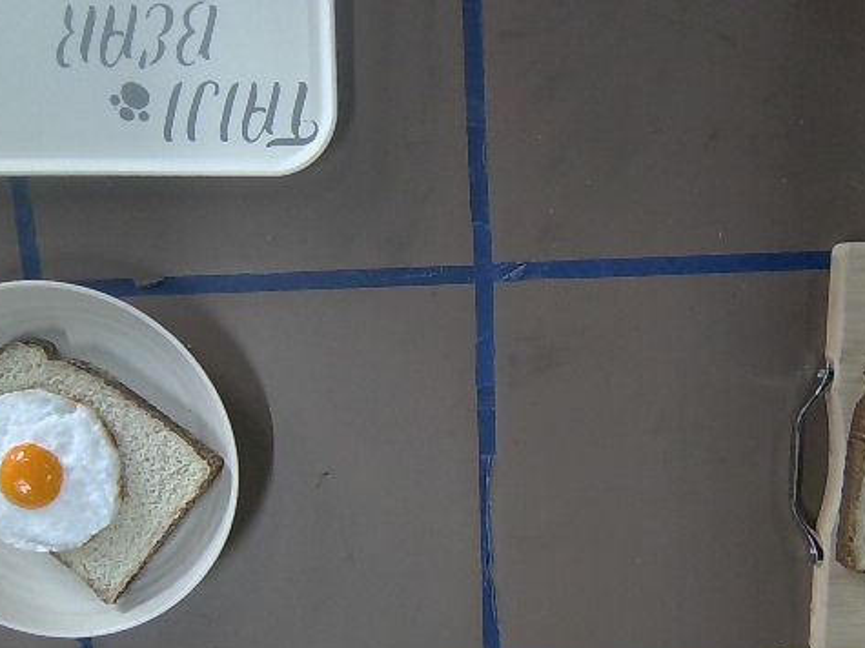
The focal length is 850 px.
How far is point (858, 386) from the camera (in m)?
0.460
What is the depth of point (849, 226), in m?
0.456
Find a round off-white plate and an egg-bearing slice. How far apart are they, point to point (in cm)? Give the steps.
Round off-white plate: at (20, 590), depth ~ 48.3 cm
Egg-bearing slice: at (33, 459), depth ~ 45.2 cm
Difference across the image ~ 7.9 cm
Depth difference = 48.3 - 45.2 = 3.1 cm
Distance = sqrt(difference across the image**2 + depth difference**2) = sqrt(7.9**2 + 3.1**2) = 8.5 cm
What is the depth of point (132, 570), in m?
0.475
